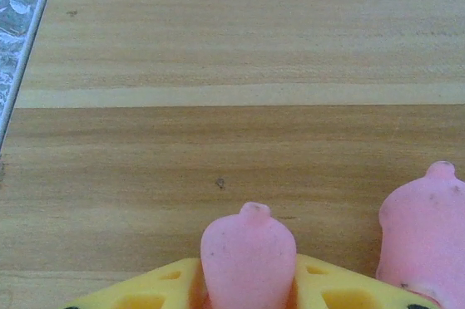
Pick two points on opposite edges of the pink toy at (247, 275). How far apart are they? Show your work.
Actual size ≈ 2.1 cm
Edge pixels: (203, 273), (293, 278)
Size in the image = √((293 - 203)² + (278 - 273)²) = 90 px
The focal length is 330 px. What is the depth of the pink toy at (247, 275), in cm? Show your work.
Depth = focal length · actual size / size in the image = 330 · 2.1 / 90 = 7.7 cm
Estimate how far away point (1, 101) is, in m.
0.318
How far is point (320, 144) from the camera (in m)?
0.119
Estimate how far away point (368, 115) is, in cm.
12.3
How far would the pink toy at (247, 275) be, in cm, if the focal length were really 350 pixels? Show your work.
Depth = focal length · actual size / size in the image = 350 · 2.1 / 90 = 8.2 cm
